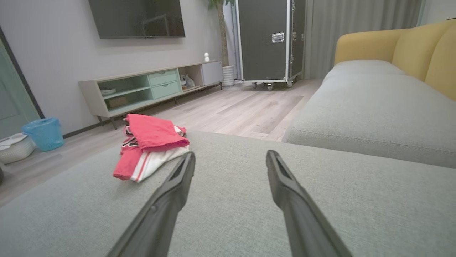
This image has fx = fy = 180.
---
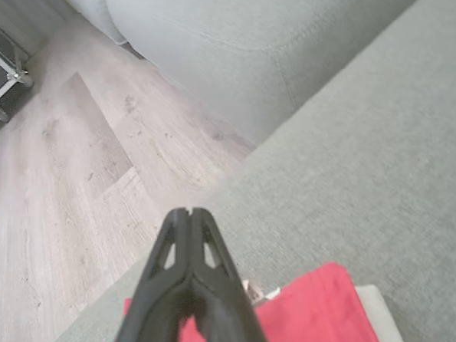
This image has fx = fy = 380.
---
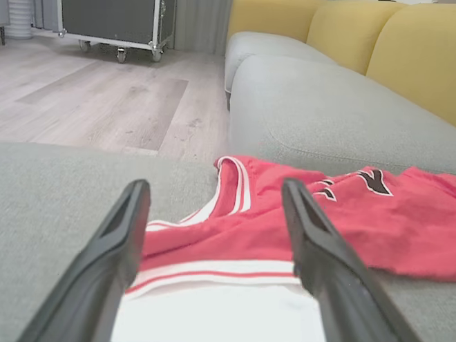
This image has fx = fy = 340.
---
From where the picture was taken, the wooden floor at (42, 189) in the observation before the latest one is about 1.36 meters away.
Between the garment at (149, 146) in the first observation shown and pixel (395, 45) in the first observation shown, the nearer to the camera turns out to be the garment at (149, 146) in the first observation shown.
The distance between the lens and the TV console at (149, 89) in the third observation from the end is 2.05 meters.
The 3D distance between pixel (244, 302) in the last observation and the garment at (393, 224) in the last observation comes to 0.16 meters.
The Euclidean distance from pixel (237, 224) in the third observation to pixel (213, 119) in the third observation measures 1.47 meters.
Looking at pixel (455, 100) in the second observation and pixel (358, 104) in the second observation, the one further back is pixel (358, 104) in the second observation.
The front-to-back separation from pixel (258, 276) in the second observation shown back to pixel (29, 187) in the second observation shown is 1.19 meters.
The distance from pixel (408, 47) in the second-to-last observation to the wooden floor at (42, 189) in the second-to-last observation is 1.36 meters.
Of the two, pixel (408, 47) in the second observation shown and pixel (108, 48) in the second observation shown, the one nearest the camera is pixel (408, 47) in the second observation shown.
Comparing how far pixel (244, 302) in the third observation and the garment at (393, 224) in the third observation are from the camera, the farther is the garment at (393, 224) in the third observation.
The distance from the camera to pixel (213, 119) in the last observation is 1.69 meters.
